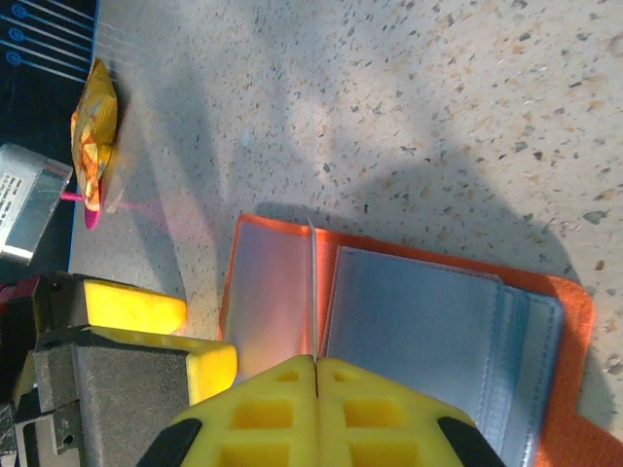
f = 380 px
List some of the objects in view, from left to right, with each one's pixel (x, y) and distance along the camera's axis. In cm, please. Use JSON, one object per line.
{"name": "pink plastic object", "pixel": [91, 218], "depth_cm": 46.0}
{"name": "yellow snack bag", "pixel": [93, 123], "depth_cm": 39.2}

